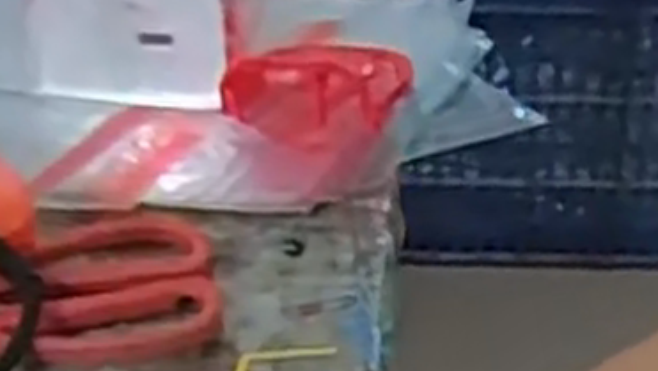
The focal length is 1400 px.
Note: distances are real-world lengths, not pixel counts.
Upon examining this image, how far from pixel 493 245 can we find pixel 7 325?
4.756 feet

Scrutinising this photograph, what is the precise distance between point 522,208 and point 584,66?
0.212 m

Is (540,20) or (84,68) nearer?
(84,68)

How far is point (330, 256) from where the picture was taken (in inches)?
21.97

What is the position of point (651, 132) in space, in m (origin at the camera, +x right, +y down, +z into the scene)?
(0.434, -0.072, 1.861)

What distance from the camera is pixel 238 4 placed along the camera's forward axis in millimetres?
647

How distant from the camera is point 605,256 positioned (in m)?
1.941

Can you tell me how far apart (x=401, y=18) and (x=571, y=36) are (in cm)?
114.1

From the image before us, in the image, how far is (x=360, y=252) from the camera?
56.5cm

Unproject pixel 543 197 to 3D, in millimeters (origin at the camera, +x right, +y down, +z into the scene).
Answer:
(294, 17, 1910)

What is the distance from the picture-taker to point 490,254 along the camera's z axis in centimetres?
187.8

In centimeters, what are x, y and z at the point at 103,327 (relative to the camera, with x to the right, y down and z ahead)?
(-8.1, 5.1, 51.3)

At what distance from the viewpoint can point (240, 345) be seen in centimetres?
50.5

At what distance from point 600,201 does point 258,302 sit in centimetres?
143.1

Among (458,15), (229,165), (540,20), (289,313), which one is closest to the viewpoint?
(289,313)

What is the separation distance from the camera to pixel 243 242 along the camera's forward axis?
1.868 ft

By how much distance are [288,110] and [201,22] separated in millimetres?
55

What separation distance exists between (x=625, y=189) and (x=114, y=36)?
4.444 ft

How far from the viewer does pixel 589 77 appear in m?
1.836

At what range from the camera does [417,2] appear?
77.3 centimetres

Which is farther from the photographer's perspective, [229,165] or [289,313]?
[229,165]

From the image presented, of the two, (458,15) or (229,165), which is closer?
(229,165)

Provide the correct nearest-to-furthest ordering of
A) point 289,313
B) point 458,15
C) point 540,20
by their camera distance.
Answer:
1. point 289,313
2. point 458,15
3. point 540,20
